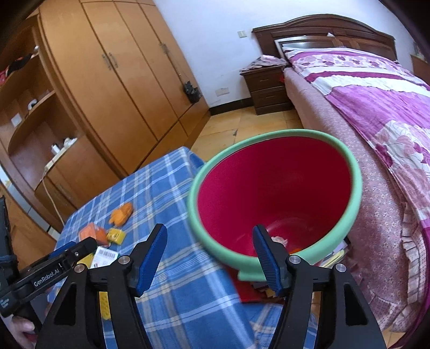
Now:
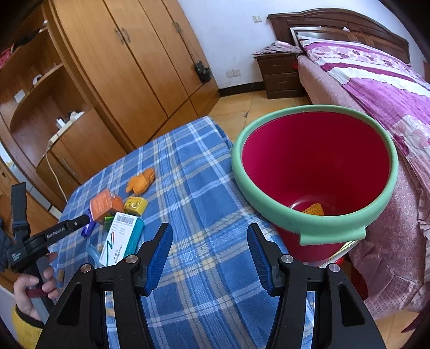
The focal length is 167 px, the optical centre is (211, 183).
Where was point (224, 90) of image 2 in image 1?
[214, 109]
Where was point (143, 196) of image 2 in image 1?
[122, 228]
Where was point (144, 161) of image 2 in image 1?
[126, 193]
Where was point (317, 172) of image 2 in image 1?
[289, 196]
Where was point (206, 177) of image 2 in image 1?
[170, 213]
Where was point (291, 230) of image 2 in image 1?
[231, 266]
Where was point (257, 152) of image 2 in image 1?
[219, 186]
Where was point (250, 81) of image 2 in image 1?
[239, 98]
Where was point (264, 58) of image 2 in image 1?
[250, 74]
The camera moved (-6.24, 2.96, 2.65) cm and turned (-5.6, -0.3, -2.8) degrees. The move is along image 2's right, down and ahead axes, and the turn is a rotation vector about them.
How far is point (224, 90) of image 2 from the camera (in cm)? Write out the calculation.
Same point in image 1: (214, 109)
Lens distortion: too large to triangulate
Depth by eye ~ 197.4 cm
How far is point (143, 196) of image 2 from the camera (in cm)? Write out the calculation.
Same point in image 1: (122, 228)
Lens distortion: too large to triangulate
Depth by eye ~ 28.9 cm
